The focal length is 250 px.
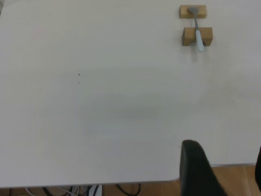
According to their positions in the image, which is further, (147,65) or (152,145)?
(147,65)

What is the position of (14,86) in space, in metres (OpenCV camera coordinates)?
(-0.255, -0.030, 0.544)

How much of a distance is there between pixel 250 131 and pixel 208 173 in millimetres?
438

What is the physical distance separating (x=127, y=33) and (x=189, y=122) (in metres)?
0.260

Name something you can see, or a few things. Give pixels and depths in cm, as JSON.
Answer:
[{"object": "spoon", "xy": [197, 30], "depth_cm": 54.2}]

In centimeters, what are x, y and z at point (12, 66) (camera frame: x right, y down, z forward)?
(-27.1, -7.8, 56.7)

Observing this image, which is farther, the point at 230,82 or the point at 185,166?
the point at 230,82

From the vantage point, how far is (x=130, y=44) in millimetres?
581

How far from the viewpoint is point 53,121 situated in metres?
0.506

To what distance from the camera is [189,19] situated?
60.6 cm

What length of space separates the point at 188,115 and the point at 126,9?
0.314 meters

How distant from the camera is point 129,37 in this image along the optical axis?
1.934 feet

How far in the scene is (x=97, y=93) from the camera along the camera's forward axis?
529mm

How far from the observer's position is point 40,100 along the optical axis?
52.7cm

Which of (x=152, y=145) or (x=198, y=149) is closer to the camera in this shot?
(x=198, y=149)

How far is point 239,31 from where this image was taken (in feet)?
1.918

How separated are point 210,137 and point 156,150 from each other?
107 mm

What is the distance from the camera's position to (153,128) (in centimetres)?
49.1
